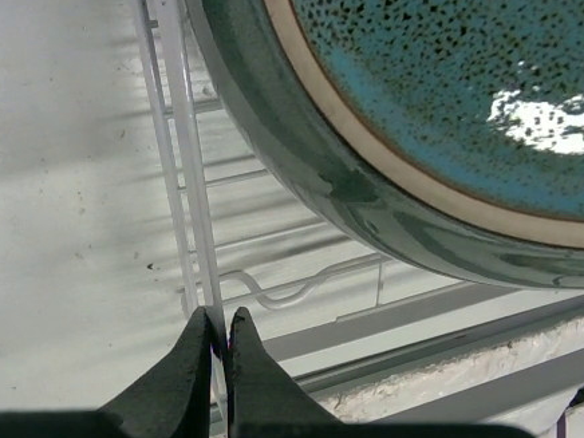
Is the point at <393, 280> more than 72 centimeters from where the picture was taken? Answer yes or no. No
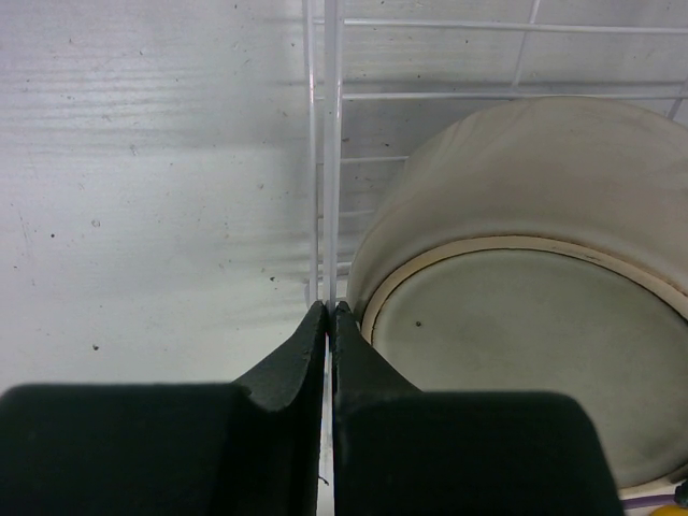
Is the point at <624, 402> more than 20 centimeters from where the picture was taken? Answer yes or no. No
